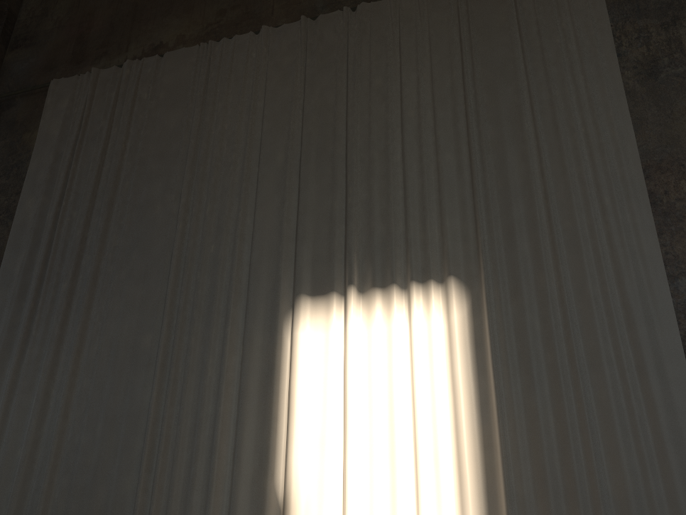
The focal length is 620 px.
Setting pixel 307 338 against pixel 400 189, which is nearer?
pixel 307 338

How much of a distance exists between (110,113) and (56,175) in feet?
3.73

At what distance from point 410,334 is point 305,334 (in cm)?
109

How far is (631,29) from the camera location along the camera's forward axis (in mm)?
7394

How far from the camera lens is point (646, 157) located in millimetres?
6500

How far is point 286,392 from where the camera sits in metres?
6.17

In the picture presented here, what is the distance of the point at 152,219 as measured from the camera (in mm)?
7825

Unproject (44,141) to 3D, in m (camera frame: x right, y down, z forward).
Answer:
(-4.24, -1.62, 9.20)

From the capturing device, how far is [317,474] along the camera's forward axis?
5586 millimetres

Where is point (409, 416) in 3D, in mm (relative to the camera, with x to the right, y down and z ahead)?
(620, 1478, 5680)

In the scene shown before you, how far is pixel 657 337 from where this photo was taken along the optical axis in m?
5.38

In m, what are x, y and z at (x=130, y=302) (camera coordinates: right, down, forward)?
(-2.46, 0.52, 7.24)

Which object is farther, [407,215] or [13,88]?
[13,88]

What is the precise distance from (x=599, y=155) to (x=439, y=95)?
1.97m

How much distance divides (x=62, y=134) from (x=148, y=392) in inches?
176

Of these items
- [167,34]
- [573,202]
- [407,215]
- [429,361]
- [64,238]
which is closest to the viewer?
[429,361]

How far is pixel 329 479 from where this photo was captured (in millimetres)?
5509

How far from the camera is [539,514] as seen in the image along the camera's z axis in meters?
4.89

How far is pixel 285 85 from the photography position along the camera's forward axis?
27.4ft

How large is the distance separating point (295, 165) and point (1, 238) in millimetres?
4323

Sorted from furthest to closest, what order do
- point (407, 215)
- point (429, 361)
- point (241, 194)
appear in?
1. point (241, 194)
2. point (407, 215)
3. point (429, 361)

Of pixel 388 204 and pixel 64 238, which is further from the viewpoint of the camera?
pixel 64 238

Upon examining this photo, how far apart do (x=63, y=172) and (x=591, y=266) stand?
22.4 feet
